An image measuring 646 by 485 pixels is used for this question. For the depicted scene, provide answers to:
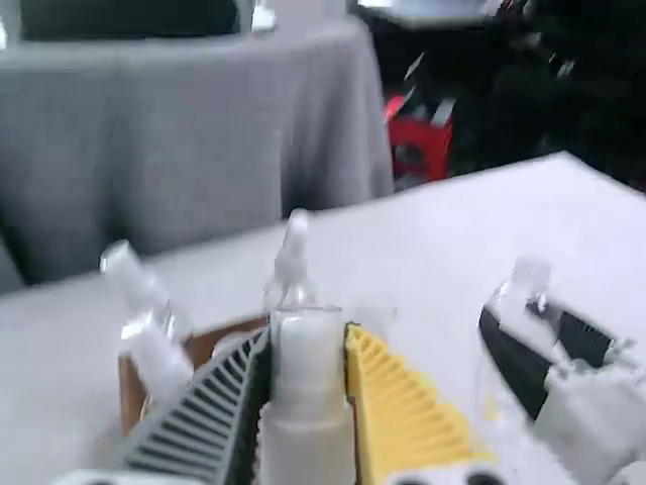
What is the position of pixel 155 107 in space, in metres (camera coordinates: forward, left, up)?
(0.514, 0.191, 0.152)

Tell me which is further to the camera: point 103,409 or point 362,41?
point 362,41

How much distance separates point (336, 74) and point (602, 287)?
401mm

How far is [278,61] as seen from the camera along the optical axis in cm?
54.3

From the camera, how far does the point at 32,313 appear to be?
1.592 feet

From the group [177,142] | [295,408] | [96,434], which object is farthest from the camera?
[177,142]

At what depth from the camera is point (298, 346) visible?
0.115 m

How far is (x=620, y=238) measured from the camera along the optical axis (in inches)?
21.20

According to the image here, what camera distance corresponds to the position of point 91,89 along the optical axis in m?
0.483

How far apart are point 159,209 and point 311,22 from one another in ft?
0.967

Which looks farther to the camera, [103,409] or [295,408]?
[103,409]

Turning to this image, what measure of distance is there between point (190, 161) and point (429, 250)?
31.2 cm

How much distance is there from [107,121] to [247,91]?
161 mm

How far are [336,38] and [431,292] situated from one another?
32.9cm

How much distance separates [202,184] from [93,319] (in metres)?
0.206

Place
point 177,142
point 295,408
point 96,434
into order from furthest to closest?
point 177,142 > point 96,434 > point 295,408

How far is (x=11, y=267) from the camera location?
571 millimetres

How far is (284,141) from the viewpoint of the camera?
1.986 ft

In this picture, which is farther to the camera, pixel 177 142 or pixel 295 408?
pixel 177 142

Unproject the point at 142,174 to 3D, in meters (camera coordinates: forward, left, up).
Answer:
(0.554, 0.222, 0.084)

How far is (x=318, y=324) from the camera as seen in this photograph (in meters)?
0.116

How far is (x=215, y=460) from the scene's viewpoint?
0.080 m

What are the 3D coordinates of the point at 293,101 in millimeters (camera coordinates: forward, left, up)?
(584, 42, 181)
